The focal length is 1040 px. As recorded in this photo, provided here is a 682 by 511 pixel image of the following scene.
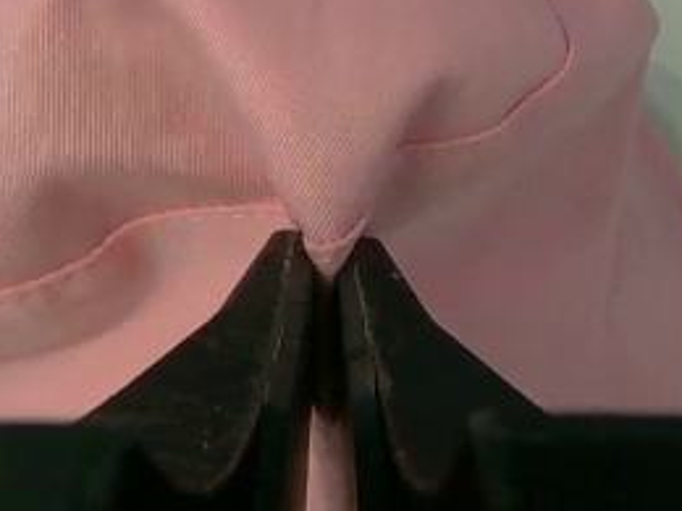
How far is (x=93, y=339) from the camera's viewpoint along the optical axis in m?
0.156

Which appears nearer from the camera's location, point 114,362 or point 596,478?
point 596,478

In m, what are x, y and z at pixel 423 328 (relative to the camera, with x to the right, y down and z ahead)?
(0.008, 0.007, 0.104)

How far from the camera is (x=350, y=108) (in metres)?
0.134

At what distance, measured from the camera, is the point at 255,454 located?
0.077 meters

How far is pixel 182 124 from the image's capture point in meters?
0.143

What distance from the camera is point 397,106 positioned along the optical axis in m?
0.135

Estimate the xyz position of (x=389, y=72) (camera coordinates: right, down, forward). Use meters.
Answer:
(0.007, -0.025, 0.137)

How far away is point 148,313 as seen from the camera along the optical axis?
153 mm

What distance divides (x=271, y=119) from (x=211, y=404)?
5.7 centimetres

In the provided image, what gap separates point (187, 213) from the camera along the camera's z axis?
0.150 metres

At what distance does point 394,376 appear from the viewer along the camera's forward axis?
0.302ft

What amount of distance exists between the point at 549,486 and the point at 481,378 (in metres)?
0.059

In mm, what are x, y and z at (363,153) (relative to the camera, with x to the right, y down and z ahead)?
(3, -13, 133)

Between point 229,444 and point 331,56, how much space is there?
74mm

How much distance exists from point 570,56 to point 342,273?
0.177 feet

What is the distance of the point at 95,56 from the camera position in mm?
142

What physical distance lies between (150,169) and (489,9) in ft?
0.176
